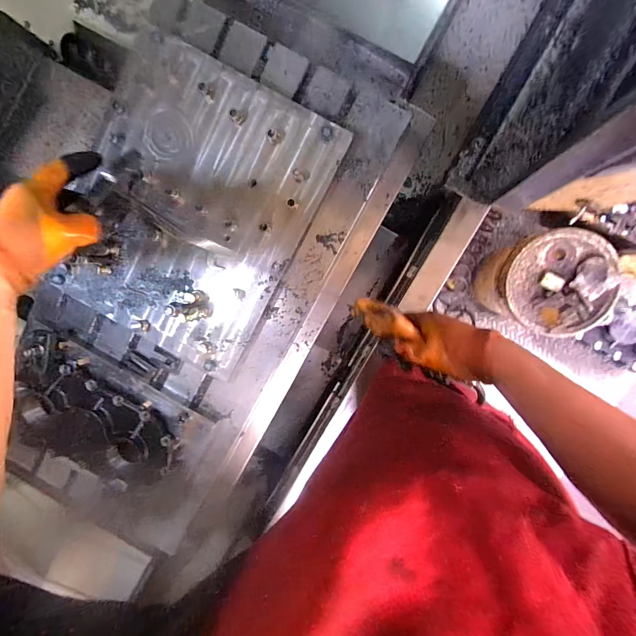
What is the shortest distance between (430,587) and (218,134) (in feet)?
2.582

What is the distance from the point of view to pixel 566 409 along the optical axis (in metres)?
0.349

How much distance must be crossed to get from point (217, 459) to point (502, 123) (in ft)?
3.398

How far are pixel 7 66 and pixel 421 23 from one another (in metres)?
1.358

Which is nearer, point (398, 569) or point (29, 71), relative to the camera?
point (398, 569)

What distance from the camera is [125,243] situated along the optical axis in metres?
0.739

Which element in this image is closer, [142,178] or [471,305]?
[142,178]

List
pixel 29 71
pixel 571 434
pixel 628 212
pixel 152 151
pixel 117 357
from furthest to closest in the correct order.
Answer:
pixel 628 212, pixel 29 71, pixel 117 357, pixel 152 151, pixel 571 434

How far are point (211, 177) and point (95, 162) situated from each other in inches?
9.43

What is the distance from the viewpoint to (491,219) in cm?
128.7

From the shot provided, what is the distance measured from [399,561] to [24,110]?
178.9cm

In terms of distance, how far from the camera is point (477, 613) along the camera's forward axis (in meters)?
0.195

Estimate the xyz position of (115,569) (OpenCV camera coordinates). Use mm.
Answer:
(-768, 955, 1271)

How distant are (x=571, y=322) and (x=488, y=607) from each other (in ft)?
3.341

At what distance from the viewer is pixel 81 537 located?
1212mm

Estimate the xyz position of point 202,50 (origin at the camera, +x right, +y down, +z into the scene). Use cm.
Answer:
(-23.9, -55.1, 69.0)

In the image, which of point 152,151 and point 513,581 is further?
point 152,151

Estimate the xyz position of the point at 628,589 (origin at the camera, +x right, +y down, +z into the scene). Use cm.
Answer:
(17.7, 15.5, 19.1)

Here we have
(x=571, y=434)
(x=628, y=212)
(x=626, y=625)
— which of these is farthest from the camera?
(x=628, y=212)

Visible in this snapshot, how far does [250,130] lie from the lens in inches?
27.12

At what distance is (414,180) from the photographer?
1.192m

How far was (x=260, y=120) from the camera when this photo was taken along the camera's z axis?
0.683m

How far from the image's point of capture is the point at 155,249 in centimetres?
74.2
